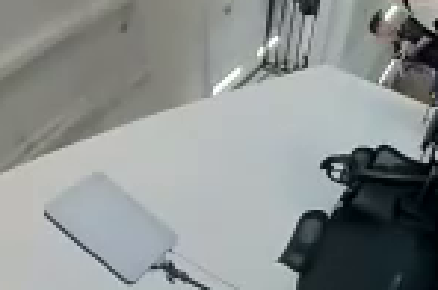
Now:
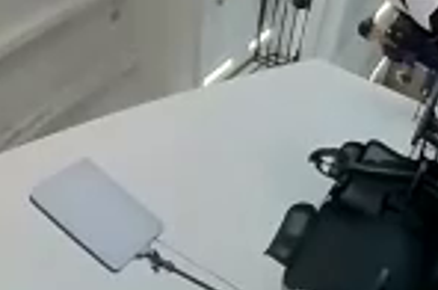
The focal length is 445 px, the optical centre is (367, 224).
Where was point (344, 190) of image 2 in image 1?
[356, 196]
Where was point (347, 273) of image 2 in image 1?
[361, 279]
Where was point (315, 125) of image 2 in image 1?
[325, 132]
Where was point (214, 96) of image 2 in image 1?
[224, 105]
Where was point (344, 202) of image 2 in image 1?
[356, 208]
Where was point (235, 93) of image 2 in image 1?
[244, 101]
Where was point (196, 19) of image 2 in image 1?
[205, 28]
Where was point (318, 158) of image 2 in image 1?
[328, 165]
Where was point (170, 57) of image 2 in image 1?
[180, 67]
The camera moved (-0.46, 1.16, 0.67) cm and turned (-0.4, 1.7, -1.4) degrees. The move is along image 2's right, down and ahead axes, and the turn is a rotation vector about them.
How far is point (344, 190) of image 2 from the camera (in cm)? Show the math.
In image 1: (356, 196)
Lens distortion: small
Without the rotation = (356, 196) rotated by (0.4, -1.7, 1.4) degrees = (343, 192)
Shift in y = 192 − 190 = 2 px, too small to triangulate
Depth by eye ≈ 254.1 cm
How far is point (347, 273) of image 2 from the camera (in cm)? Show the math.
In image 1: (361, 279)
Lens distortion: small
Without the rotation = (361, 279) rotated by (0.4, -1.7, 1.4) degrees = (346, 276)
Shift in y = 276 − 273 = 3 px, too small to triangulate
Depth by eye ≈ 211.8 cm
